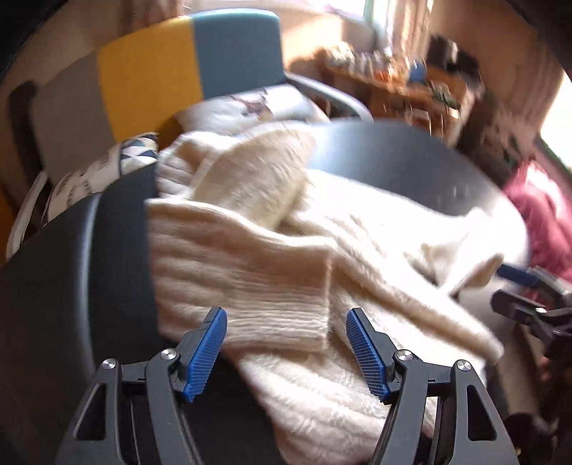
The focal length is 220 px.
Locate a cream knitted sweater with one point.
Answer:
(272, 258)

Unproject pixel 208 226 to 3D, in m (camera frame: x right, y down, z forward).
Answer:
(-0.062, -0.020, 0.172)

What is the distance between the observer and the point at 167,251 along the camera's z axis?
7.08 inches

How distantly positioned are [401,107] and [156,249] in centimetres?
144.4

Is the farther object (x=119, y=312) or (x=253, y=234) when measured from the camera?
(x=119, y=312)

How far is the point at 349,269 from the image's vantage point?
17.4 centimetres

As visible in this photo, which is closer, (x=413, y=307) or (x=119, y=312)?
(x=413, y=307)

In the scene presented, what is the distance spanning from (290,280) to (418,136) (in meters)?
0.611

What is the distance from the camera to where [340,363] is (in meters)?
0.154

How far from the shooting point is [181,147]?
0.922 ft

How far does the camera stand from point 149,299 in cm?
20.9

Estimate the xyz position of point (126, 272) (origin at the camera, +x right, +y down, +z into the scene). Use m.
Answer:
(-0.201, 0.028, 0.226)

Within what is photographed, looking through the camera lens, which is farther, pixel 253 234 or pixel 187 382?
pixel 253 234

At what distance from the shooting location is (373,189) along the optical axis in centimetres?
32.2

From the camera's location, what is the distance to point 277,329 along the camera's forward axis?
0.500ft

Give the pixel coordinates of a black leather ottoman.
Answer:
(72, 286)

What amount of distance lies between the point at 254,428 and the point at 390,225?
0.271 meters

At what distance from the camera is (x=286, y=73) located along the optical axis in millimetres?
770

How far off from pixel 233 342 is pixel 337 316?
0.277 feet
